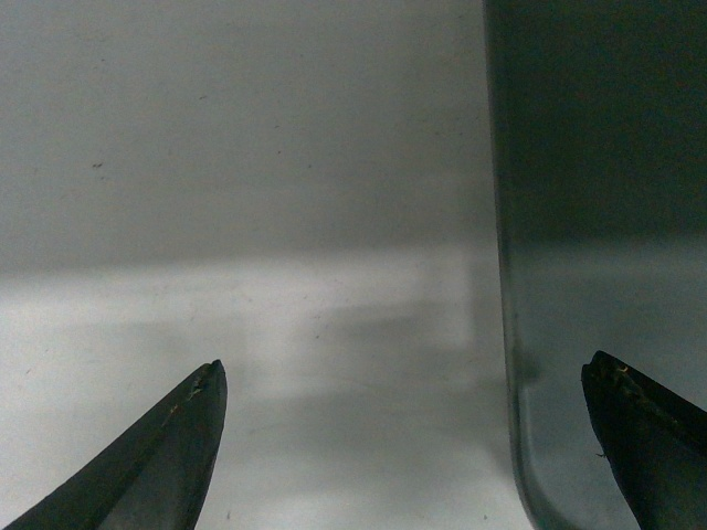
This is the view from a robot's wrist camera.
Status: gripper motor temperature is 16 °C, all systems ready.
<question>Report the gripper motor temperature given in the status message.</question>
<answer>16 °C</answer>
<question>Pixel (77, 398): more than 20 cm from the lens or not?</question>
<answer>No</answer>
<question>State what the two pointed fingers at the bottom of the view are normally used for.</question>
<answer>They are used to grasp and hold objects.</answer>
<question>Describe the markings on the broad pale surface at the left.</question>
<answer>It has small dark specks scattered across it.</answer>
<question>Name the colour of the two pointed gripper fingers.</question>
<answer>Black or very dark grey</answer>
